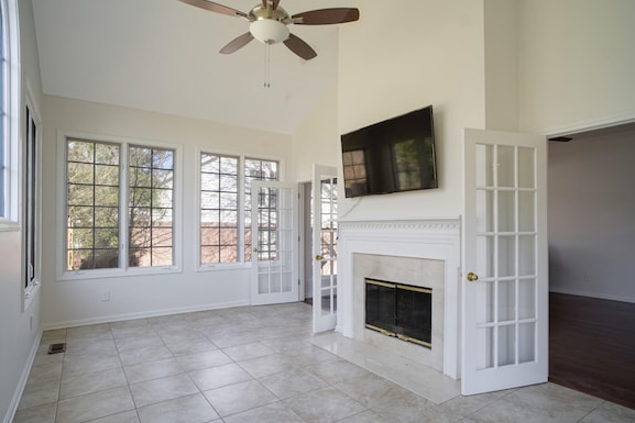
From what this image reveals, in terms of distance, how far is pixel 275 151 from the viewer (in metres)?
6.46

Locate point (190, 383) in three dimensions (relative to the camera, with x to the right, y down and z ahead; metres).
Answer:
(-1.06, 1.45, 3.00)

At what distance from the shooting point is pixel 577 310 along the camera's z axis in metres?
5.48

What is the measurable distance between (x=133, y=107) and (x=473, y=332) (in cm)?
515

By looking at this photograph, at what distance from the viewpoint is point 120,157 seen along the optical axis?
5.17 metres

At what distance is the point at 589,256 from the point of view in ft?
21.3

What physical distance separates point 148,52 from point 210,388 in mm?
3938

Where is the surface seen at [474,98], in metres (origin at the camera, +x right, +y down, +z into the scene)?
(1.33, -0.95, 3.06)

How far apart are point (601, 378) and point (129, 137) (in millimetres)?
6060

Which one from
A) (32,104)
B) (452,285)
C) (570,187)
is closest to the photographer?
(452,285)

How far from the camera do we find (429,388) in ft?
9.49

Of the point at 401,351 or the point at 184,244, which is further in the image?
the point at 184,244

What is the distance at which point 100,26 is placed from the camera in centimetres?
404

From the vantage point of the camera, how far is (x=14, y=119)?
113 inches

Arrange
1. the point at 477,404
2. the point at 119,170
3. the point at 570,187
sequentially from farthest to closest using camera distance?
1. the point at 570,187
2. the point at 119,170
3. the point at 477,404

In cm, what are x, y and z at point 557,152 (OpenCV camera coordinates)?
(459, -113, 693)

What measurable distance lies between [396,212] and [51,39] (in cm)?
424

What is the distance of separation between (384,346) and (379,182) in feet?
5.76

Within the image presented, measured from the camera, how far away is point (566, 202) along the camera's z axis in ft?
22.6

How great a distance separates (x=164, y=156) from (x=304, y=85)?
239 cm

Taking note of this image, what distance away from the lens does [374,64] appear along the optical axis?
13.5ft

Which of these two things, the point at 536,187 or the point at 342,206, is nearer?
the point at 536,187

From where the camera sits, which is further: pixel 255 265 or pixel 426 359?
pixel 255 265
